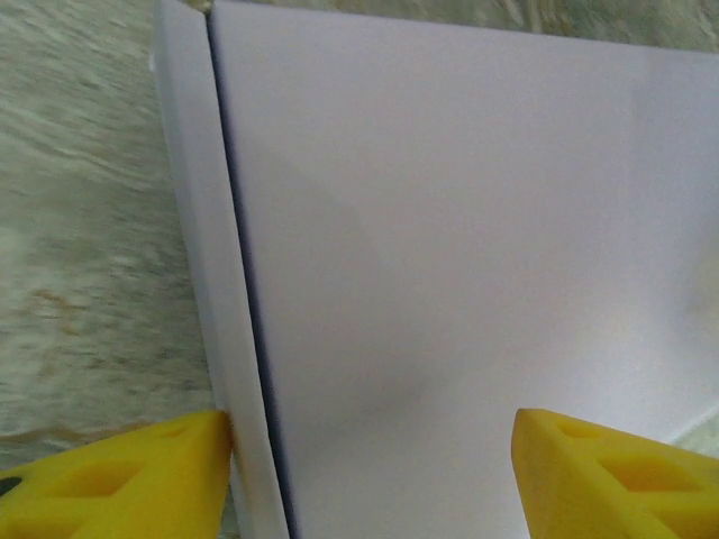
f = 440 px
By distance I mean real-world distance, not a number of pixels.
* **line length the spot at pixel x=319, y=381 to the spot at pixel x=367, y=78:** 70 millimetres
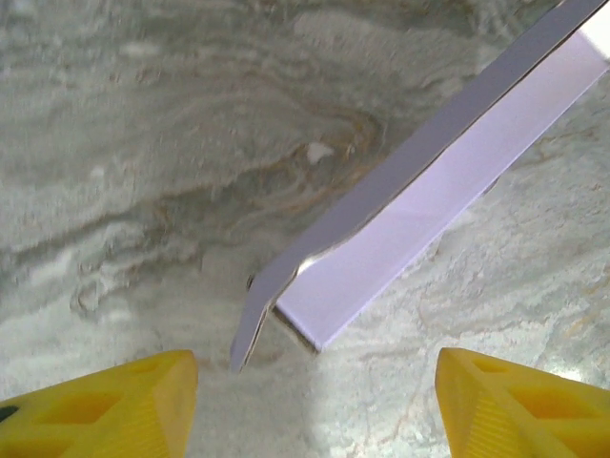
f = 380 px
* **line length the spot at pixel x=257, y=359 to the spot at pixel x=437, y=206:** 186 millimetres
